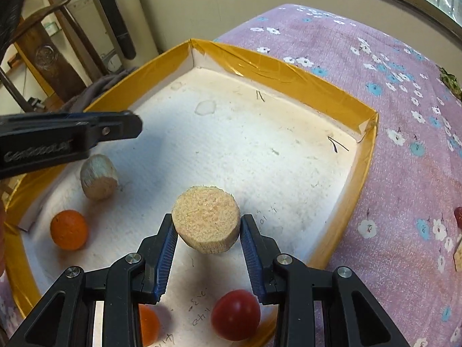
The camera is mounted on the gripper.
Distance to the camera of the tray at column 244, row 123, compared with the round pale chunk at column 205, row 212: farther.
The tray at column 244, row 123 is the target; the vertical direction the round pale chunk needs to travel in the image is up.
the depth move for the tray at column 244, row 123 to reach the red fruit at column 235, row 318, relative to the camera, is closer
